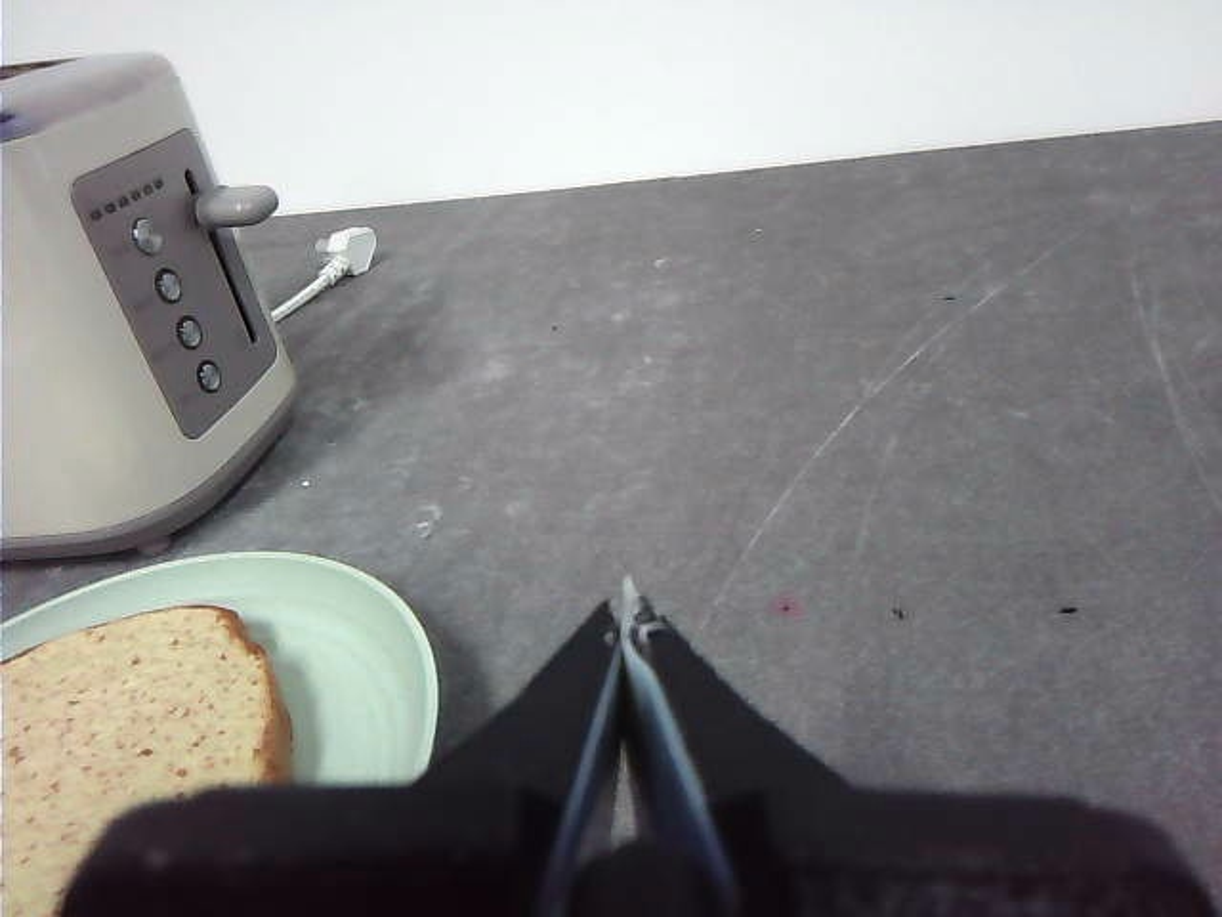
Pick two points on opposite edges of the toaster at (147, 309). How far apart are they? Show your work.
Physical size ≈ 20.3 cm
Edges: (147, 54), (147, 545)
Apparent size = 545 - 54 = 491 px
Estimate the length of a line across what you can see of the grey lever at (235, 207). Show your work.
Physical size ≈ 3.2 cm
Edges: (195, 207), (275, 207)
Apparent size = 275 - 195 = 80 px
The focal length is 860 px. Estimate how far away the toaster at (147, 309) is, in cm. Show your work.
Distance from the camera = focal length * physical size / apparent size = 860 * 20.3 / 491 = 35.6 cm
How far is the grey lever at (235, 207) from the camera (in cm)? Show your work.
Distance from the camera = focal length * physical size / apparent size = 860 * 3.2 / 80 = 34.4 cm
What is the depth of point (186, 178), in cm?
36.9
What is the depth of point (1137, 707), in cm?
24.8
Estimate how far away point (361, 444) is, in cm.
43.6
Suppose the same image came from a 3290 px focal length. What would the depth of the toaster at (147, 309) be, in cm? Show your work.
Distance from the camera = focal length * physical size / apparent size = 3290 * 20.3 / 491 = 136.0 cm
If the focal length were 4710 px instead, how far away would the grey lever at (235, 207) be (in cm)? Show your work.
Distance from the camera = focal length * physical size / apparent size = 4710 * 3.2 / 80 = 188.4 cm
